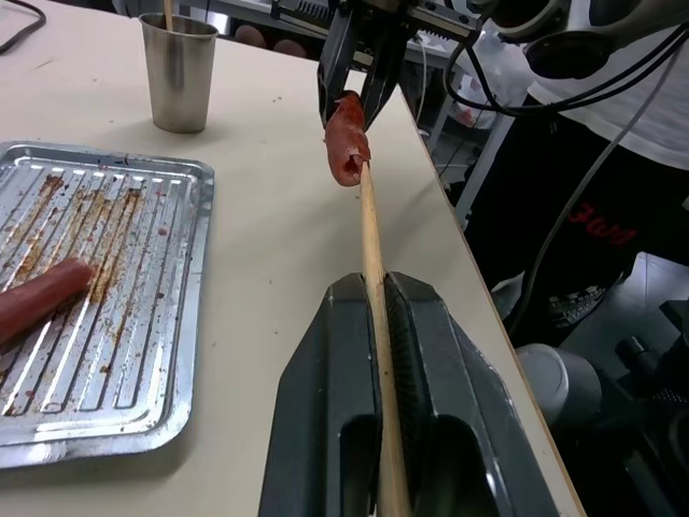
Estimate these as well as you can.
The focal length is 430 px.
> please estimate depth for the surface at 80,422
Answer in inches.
About 6.6 in
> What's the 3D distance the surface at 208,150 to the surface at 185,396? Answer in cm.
About 26.1 cm
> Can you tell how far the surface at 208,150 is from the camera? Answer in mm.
About 377 mm
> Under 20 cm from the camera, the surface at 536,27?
No
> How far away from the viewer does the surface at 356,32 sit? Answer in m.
About 0.220 m
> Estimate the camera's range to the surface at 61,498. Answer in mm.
About 148 mm
